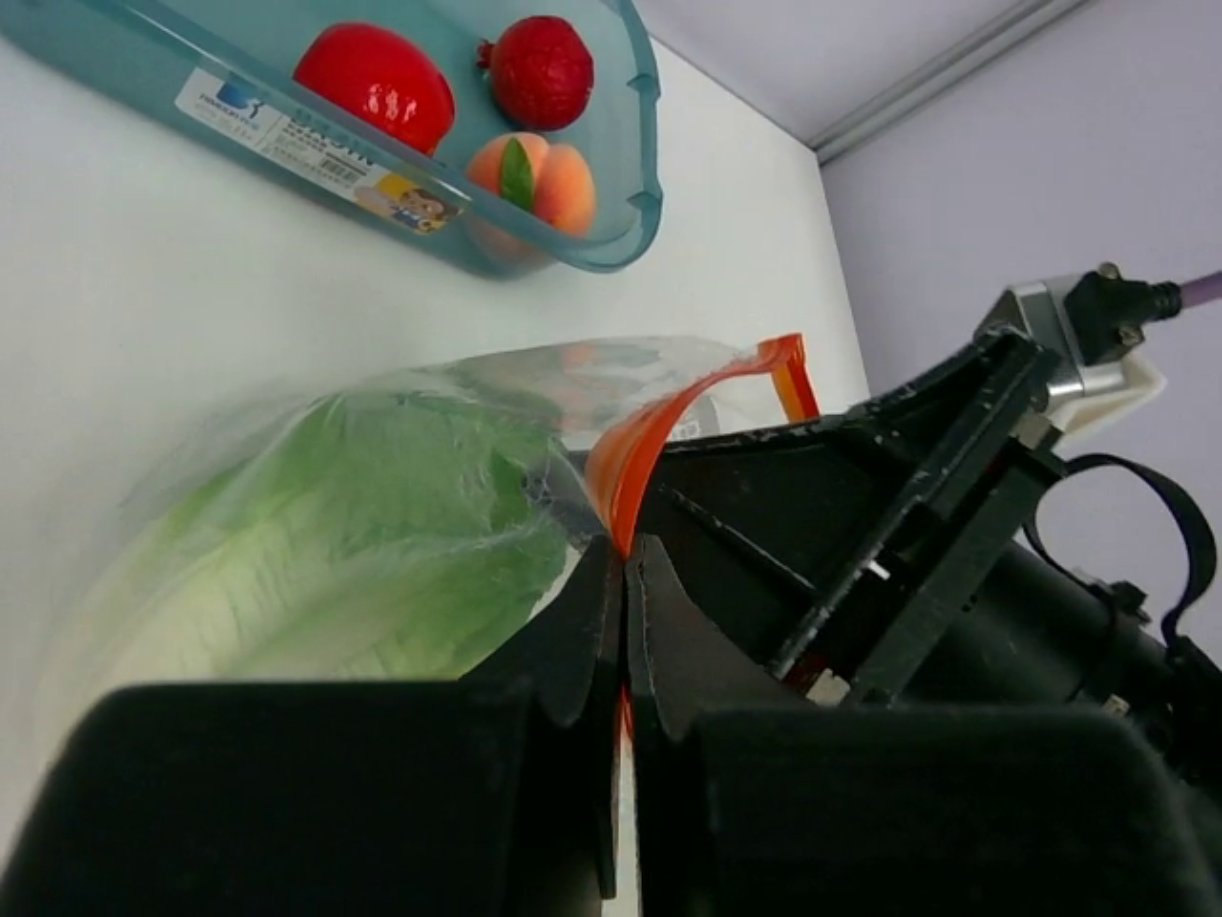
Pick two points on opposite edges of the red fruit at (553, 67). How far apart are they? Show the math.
Physical span ≈ 6.5 cm
Edges: (495, 97), (587, 51)
Span in the image = √((587 - 495)² + (97 - 51)²) = 103 px
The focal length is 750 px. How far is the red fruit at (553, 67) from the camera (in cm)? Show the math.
Distance = focal length × physical span / span in the image = 750 × 6.5 / 103 = 47.3 cm
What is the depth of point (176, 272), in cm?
32.2
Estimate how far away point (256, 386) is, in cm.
33.2
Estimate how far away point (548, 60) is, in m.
0.454
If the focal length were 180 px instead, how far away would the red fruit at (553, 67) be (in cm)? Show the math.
Distance = focal length × physical span / span in the image = 180 × 6.5 / 103 = 11.4 cm
